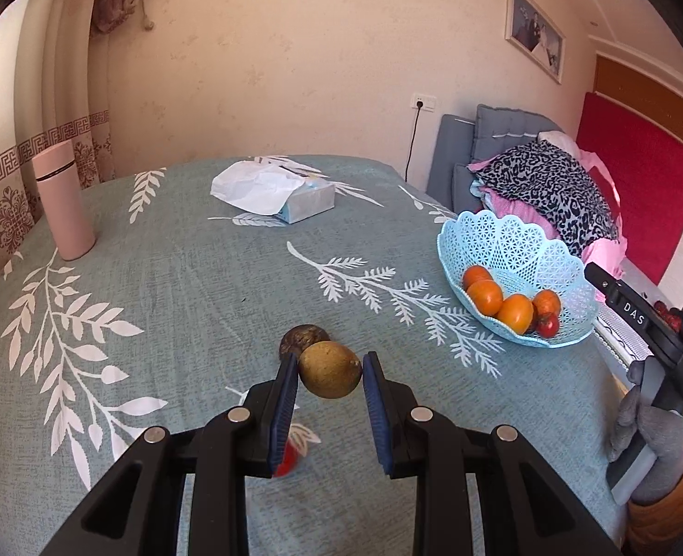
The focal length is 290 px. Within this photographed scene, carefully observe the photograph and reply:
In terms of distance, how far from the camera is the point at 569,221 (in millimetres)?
959

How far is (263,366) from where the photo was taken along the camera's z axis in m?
0.21

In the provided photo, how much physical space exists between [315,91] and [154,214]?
1.05 metres

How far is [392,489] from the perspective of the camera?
0.14m

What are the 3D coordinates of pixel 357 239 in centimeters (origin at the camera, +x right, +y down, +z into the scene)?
(2.1, -5.0, 37.0)

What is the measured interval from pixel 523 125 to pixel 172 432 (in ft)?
7.24

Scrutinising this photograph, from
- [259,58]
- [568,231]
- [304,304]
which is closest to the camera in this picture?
[304,304]

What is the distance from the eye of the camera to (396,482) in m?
0.15

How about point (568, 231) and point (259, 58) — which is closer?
point (259, 58)

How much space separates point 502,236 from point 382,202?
211 mm

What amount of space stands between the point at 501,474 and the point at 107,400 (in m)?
0.25

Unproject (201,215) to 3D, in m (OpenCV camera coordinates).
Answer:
(-0.203, -0.093, 0.373)

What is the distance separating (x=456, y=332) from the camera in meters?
0.27

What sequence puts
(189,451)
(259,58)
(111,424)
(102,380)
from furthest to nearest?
(259,58), (102,380), (111,424), (189,451)

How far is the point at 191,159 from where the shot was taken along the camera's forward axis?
1.02m

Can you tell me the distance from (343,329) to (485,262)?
227mm

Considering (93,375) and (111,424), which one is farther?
(93,375)

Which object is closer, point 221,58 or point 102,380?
point 102,380

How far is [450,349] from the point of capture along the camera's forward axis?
24.6 centimetres

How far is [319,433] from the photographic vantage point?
17.4 cm

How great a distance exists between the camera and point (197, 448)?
6.1 cm

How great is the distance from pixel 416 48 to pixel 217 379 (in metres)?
1.67

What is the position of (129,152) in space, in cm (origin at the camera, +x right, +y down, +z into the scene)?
(-86.3, -52.8, 85.3)
